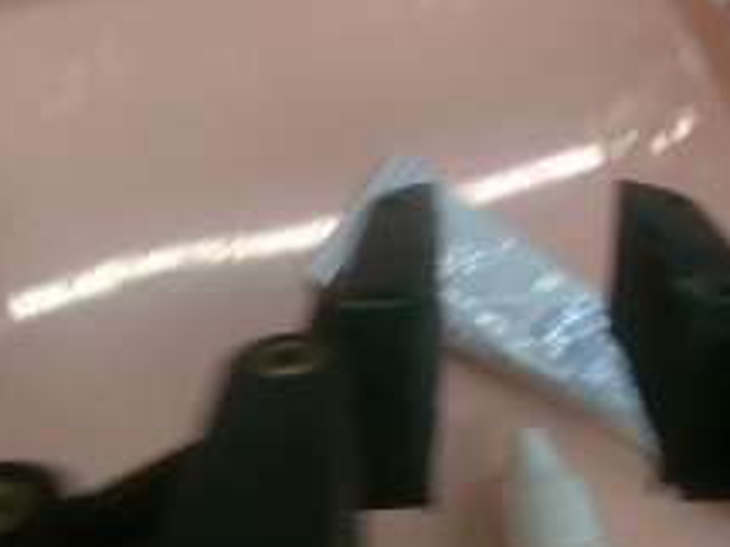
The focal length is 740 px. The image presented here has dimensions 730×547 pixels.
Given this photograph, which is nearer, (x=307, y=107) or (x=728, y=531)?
(x=728, y=531)

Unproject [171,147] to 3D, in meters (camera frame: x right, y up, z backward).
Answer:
(-0.041, 0.027, -0.170)

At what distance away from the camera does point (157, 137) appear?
0.171m

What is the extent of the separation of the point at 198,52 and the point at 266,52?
1.5cm

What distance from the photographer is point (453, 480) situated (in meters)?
0.149

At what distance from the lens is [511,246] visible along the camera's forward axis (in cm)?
15.2

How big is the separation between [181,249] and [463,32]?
84 millimetres

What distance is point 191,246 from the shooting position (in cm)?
16.3

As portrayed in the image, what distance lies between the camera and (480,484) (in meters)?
0.149

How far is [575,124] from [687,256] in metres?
0.094

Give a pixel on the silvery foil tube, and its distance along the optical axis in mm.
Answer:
(517, 321), 146 mm

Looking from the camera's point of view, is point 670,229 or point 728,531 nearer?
point 670,229

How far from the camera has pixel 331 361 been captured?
0.080 m

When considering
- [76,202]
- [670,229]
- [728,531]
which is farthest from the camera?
[76,202]

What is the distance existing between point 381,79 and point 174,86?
0.151 ft

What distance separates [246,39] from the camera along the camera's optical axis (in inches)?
7.03

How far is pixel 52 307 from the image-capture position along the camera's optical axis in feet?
0.522

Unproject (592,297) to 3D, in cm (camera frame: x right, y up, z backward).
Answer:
(4.7, -0.5, -14.7)
